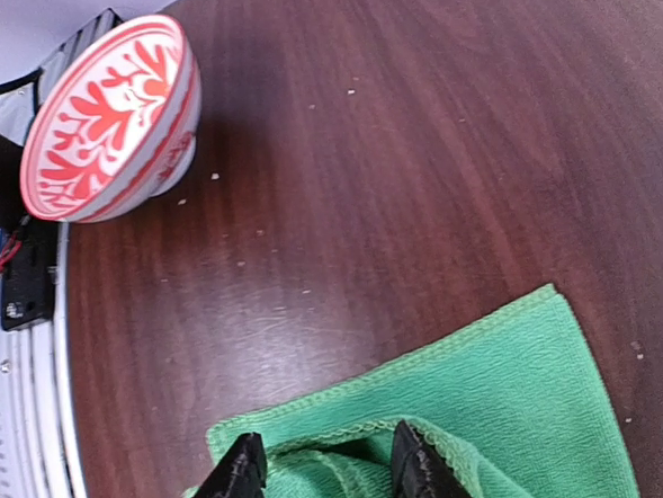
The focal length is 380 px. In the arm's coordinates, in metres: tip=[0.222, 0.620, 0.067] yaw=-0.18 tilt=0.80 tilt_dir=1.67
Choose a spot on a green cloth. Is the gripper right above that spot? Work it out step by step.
Green cloth: at (505, 394)
Where the gripper would land: (346, 440)
Offset right in the image ≈ 0.053 m
Offset up in the image ≈ 0.011 m
Image right, in the arm's axes = (cos(yaw), sin(yaw)) = (cos(-0.18), sin(-0.18)) = (0.984, -0.179)
Image up, in the arm's axes = (-sin(yaw), cos(yaw)) = (0.179, 0.984)
Move = offset right × image right + offset up × image up = 0.053 × (0.984, -0.179) + 0.011 × (0.179, 0.984) = (0.054, 0.001) m
New position = tip + move = (0.222, 0.620) + (0.054, 0.001) = (0.276, 0.621) m
Distance to move = √(0.054² + 0.001²) = 0.054 m
Lined up (within 0.02 m)? 0.054 ≥ 0.02, so no
